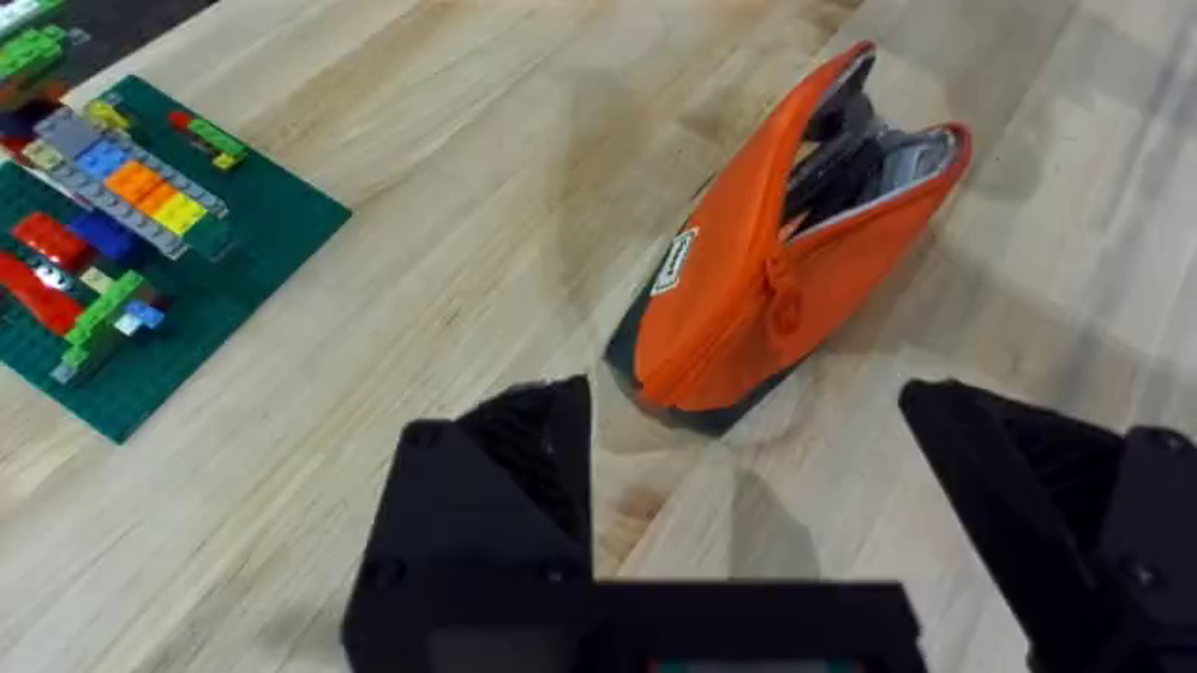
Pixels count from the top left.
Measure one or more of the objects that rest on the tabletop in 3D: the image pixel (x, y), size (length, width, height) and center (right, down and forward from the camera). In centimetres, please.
1. orange zipper pouch: [784, 245]; [22.6, 8.9, 10.5]; [10.1, -5.1, 35.1] cm

